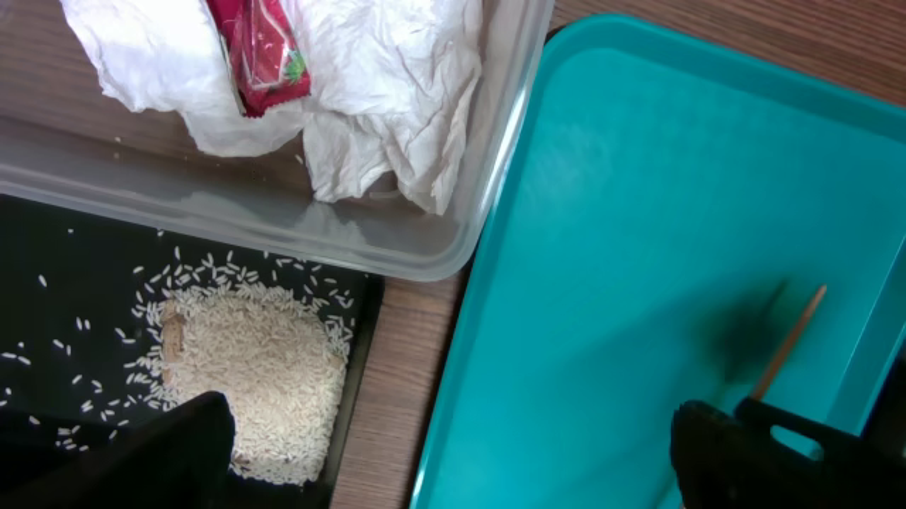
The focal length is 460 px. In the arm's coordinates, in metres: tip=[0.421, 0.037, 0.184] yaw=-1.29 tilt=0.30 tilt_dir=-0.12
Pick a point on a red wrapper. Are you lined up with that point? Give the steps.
Red wrapper: at (272, 79)
Going straight down, the gripper lands at: (415, 256)
Error right in the image: about -0.070 m
Error up in the image: about 0.093 m
Image right, in the arm's axes = (cos(yaw), sin(yaw)) = (cos(-1.29), sin(-1.29)) = (0.277, -0.961)
Image up, in the arm's axes = (-sin(yaw), cos(yaw)) = (0.961, 0.277)
Move = error right * image right + error up * image up = -0.070 * (0.277, -0.961) + 0.093 * (0.961, 0.277) = (0.070, 0.093) m
New position = tip + move = (0.421, 0.037) + (0.070, 0.093) = (0.491, 0.130) m
Distance to move = sqrt(0.070^2 + 0.093^2) = 0.116 m
Lined up (within 0.02 m)? 0.116 >= 0.02, so no
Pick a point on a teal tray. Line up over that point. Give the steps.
Teal tray: at (705, 184)
Going straight down, the gripper lands at: (415, 256)
Error right in the image: about 0.182 m
Error up in the image: about 0.045 m
Image right, in the arm's axes = (cos(yaw), sin(yaw)) = (cos(-1.29), sin(-1.29)) = (0.277, -0.961)
Image up, in the arm's axes = (-sin(yaw), cos(yaw)) = (0.961, 0.277)
Move = error right * image right + error up * image up = 0.182 * (0.277, -0.961) + 0.045 * (0.961, 0.277) = (0.094, -0.162) m
New position = tip + move = (0.421, 0.037) + (0.094, -0.162) = (0.515, -0.125) m
Distance to move = sqrt(0.094^2 + (-0.162)^2) = 0.187 m
Lined up before moving (within 0.02 m)? 0.187 >= 0.02, so no
